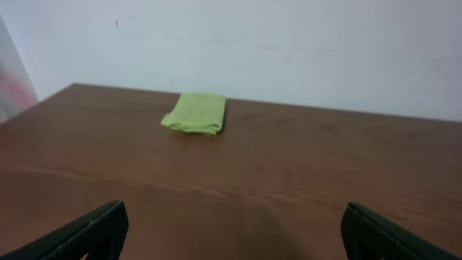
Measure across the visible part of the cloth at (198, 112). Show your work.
Actual size ≈ 12.1 cm
Edge pixels: (172, 110), (223, 115)
Size in pixels = √((223 − 172)² + (115 − 110)²) = 51 px
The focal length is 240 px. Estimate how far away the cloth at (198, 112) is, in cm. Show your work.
Depth = focal length × actual size ÷ size in pixels = 240 × 12.1 ÷ 51 = 56.9 cm
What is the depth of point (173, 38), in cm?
62.6
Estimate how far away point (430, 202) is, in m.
0.39
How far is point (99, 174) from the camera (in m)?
0.40
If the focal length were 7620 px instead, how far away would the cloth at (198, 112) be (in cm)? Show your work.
Depth = focal length × actual size ÷ size in pixels = 7620 × 12.1 ÷ 51 = 1807.9 cm
